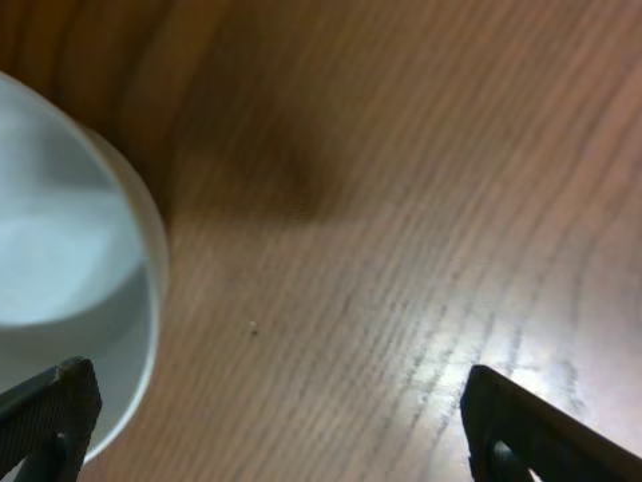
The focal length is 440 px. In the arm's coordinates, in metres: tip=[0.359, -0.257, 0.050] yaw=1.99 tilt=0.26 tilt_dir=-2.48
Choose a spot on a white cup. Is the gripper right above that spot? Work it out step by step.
White cup: at (8, 249)
Where the gripper would land: (285, 307)
Offset right in the picture ≈ -0.101 m
Offset up in the picture ≈ 0.020 m
Picture right, in the arm's axes = (cos(yaw), sin(yaw)) = (cos(1.99), sin(1.99)) = (-0.407, 0.913)
Picture up, in the arm's axes = (-sin(yaw), cos(yaw)) = (-0.913, -0.407)
Move = offset right × picture right + offset up × picture up = -0.101 × (-0.407, 0.913) + 0.020 × (-0.913, -0.407) = (0.023, -0.100) m
Target = tip + move = (0.359, -0.257) + (0.023, -0.100) = (0.382, -0.357) m
Length of the move = √(0.023² + (-0.100)²) = 0.103 m
Lined up (within 0.02 m)? 0.103 ≥ 0.02, so no
